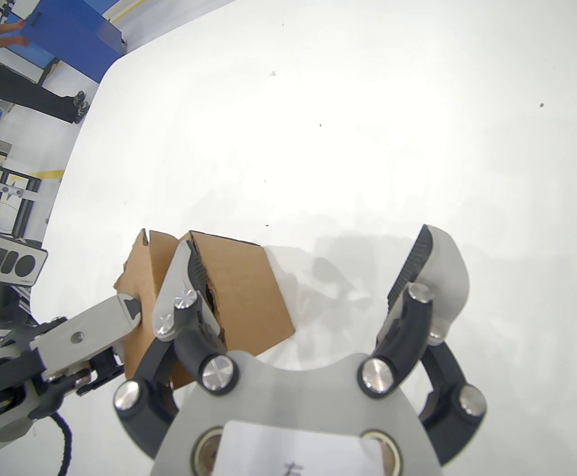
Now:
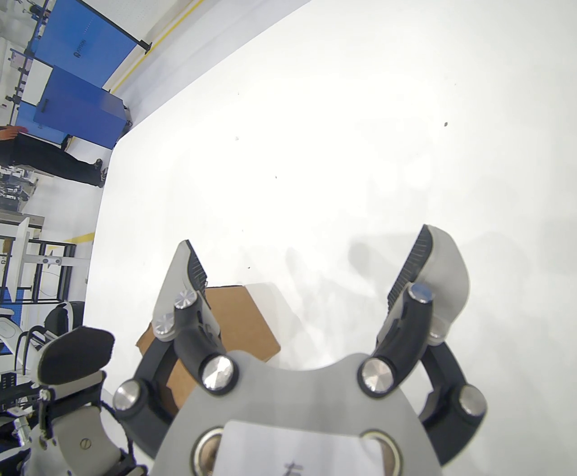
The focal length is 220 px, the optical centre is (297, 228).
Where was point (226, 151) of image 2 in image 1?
[254, 89]
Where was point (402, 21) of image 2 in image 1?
out of view
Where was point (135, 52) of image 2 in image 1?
out of view
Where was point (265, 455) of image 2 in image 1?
on the gripper
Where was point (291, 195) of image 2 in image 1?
[336, 150]
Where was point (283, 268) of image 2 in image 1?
[312, 234]
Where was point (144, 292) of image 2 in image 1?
[121, 237]
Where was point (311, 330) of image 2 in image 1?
[339, 310]
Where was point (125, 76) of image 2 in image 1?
[130, 8]
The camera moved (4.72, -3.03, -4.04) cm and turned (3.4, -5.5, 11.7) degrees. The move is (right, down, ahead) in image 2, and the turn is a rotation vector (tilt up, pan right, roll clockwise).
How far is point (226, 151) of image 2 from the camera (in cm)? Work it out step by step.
Same point in image 1: (254, 89)
Lens distortion: small
Corrected for the turn = (254, 89) rotated by (-3.4, 5.5, -11.7) degrees = (252, 118)
Disparity in y = 118 - 151 = -33 px
Pixels from centre = 118 - 228 = -110 px
Depth = (focal length * move down - pixels from centre * move ahead) / disparity = (220 * (-3.03) - (-110) * (-4.04)) / (-33) = (-666.6 - 444.4) / (-33) = -1111 / (-33) = 33.7 cm
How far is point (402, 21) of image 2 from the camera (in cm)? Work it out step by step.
Same point in image 1: out of view, so can't triangulate
Estimated depth: about 22.5 cm
